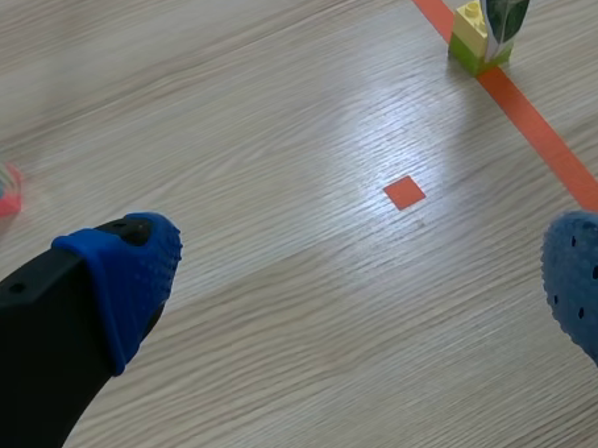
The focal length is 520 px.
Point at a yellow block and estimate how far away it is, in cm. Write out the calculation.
Pixel: (469, 27)
Edges: (463, 6), (475, 56)
Span in pixels = sqrt((475 - 463)^2 + (56 - 6)^2) = 51 px
Real span ≈ 3.4 cm
Depth = focal length * real span / span in pixels = 520 * 3.4 / 51 = 34.7 cm
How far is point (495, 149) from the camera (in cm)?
34.3
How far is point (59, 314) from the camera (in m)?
0.081
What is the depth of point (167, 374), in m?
0.299
